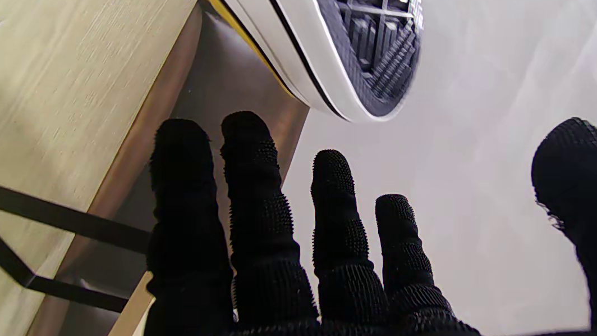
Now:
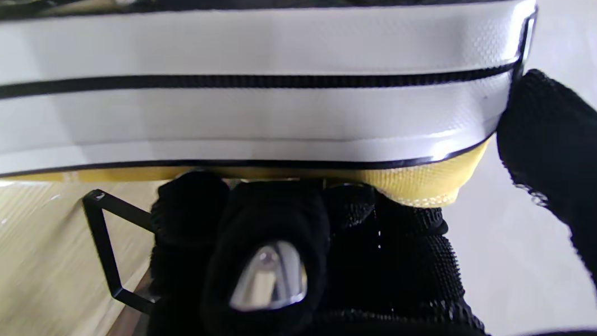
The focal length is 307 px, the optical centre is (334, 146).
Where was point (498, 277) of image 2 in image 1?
[468, 215]
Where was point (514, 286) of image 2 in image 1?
[483, 223]
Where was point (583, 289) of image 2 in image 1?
[547, 220]
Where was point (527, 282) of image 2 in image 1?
[496, 217]
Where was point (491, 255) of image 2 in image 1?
[462, 194]
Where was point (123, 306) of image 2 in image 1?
[47, 291]
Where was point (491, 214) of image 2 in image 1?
[462, 152]
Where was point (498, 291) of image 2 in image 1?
[467, 228]
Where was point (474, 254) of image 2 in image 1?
[445, 194]
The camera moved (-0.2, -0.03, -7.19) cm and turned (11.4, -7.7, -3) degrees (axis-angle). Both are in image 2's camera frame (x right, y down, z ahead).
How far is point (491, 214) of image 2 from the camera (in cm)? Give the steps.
Match in image 1: (462, 152)
Lens distortion: small
With the camera's turn undone = (462, 152) rotated by (-11.4, 7.7, 3) degrees = (516, 226)
Parallax in x = 516 - 491 = 25 px
Pixels from centre = 516 - 334 = 182 px
Depth = (focal length * move right - pixels from centre * move ahead) / parallax = (307 * (-0.2) - 182 * (-7.19)) / 25 = (-61.4 - (-1308.58)) / 25 = 1247.18 / 25 = 49.9 cm
